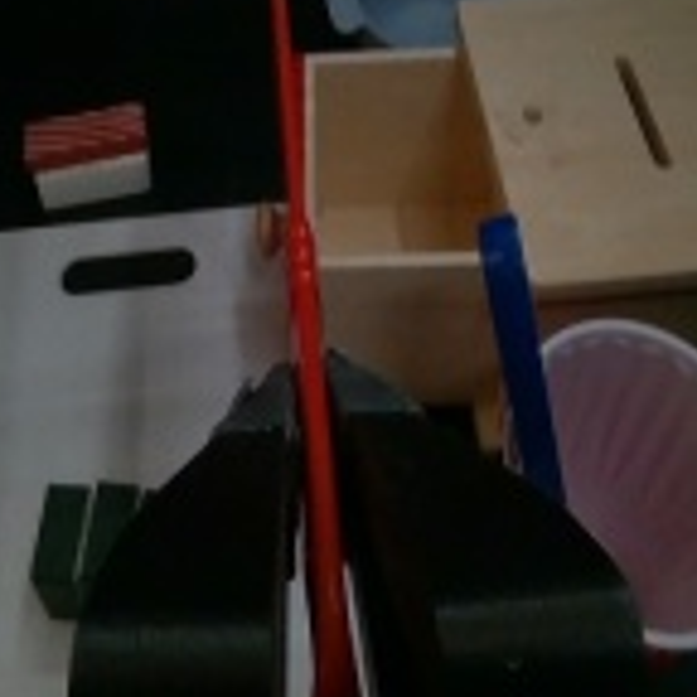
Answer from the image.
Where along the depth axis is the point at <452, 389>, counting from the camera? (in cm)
41

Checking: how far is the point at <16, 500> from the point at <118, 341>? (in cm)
9

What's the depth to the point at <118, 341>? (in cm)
42

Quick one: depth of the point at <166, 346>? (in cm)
42

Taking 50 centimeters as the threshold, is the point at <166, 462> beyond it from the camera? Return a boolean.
False

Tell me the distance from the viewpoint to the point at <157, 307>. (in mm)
430

